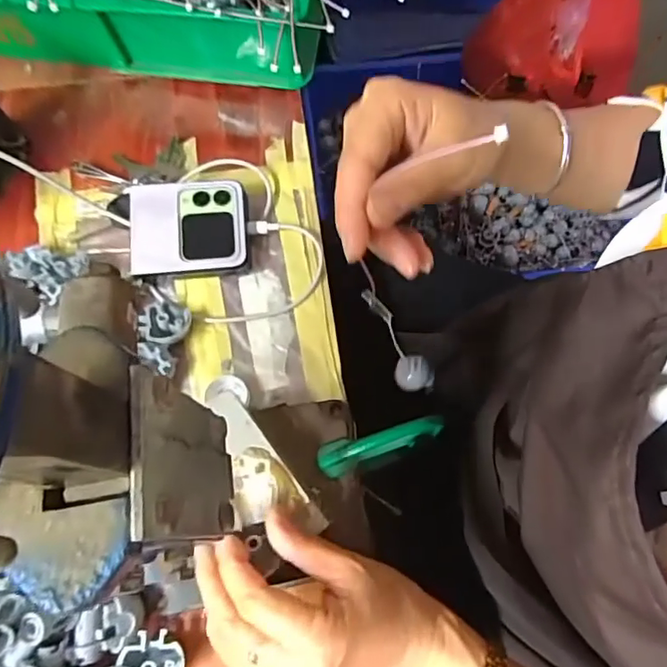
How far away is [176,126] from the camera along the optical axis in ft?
1.708

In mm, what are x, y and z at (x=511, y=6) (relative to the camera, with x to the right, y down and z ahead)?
(289, -528, 808)

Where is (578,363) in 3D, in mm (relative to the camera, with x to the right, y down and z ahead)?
(128, 15, 260)

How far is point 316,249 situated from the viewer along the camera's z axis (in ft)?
1.486

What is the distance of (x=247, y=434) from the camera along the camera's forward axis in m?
0.348

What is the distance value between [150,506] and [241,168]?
1.213 feet

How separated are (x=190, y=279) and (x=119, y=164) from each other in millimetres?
138

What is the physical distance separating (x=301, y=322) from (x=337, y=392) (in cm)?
6.5

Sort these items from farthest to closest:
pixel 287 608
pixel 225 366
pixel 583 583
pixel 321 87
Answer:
pixel 321 87
pixel 225 366
pixel 287 608
pixel 583 583

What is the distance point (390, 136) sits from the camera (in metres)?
0.242

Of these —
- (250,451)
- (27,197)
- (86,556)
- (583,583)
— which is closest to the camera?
(86,556)

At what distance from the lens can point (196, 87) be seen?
1.759ft

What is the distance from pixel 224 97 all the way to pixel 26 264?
0.765ft

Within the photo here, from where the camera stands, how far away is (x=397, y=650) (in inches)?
11.17

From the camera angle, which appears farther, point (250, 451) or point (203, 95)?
point (203, 95)

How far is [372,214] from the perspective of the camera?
235 mm

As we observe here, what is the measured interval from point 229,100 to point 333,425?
1.136 ft

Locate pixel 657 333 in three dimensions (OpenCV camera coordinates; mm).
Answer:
(142, 0, 213)

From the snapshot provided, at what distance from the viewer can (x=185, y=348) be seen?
1.414ft

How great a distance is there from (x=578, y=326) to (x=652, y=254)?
0.056 meters

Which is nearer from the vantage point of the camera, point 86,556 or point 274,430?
point 86,556

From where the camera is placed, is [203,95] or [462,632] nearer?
[462,632]

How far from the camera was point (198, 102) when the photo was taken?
0.537 metres
